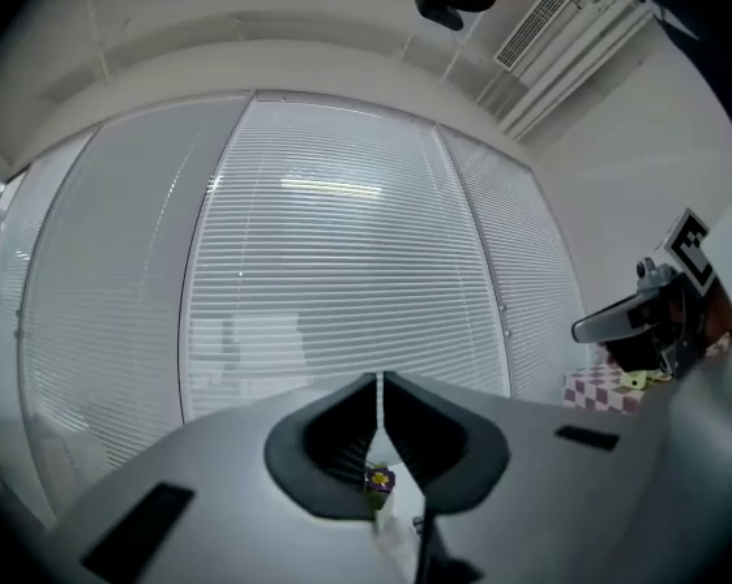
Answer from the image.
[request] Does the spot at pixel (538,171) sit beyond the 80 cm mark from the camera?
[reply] Yes.
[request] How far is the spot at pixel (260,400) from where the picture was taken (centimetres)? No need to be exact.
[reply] About 42 cm.
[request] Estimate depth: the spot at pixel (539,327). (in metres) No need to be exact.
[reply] About 0.76 m.
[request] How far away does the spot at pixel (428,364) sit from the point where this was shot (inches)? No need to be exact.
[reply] About 22 in.
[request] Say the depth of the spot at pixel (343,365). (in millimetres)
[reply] About 497 mm.
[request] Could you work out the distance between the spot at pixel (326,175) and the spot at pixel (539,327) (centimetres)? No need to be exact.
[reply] About 116 cm.
